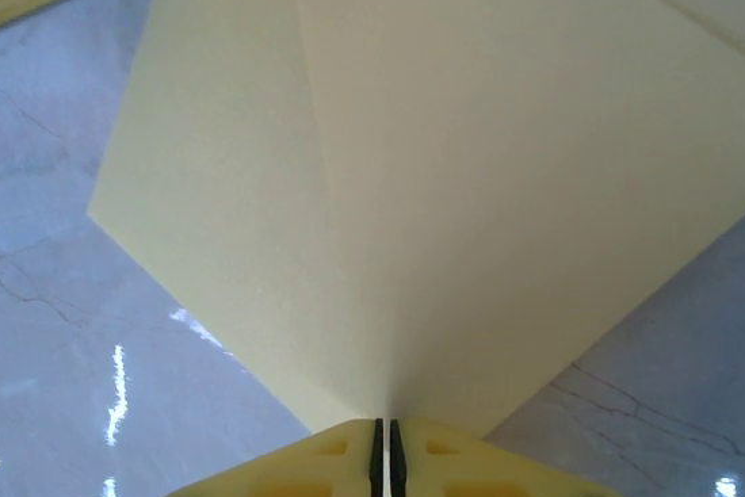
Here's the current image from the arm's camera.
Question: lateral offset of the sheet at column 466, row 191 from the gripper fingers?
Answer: To line the gripper up with the sheet at column 466, row 191, it needs to move 1.2 cm to the right.

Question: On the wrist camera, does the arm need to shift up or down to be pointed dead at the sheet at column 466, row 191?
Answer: Per the wrist feed, pointing the jaws at the sheet at column 466, row 191 needs a move up.

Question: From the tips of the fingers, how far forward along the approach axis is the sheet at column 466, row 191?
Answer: Along the tool axis, the sheet at column 466, row 191 sits beyond the tool tip by 0.8 cm.

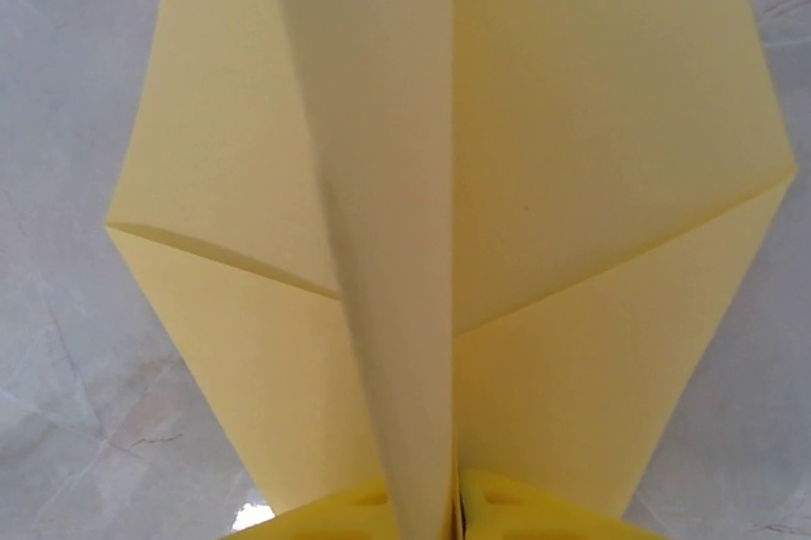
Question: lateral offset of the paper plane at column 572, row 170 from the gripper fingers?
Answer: To line the gripper up with the paper plane at column 572, row 170, it needs to move 2.1 cm to the right.

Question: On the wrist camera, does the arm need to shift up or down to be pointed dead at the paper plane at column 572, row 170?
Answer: Per the wrist feed, pointing the jaws at the paper plane at column 572, row 170 needs a move up.

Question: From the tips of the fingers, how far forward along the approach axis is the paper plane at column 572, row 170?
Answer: Along the tool axis, the paper plane at column 572, row 170 sits beyond the tool tip by 1.6 cm.

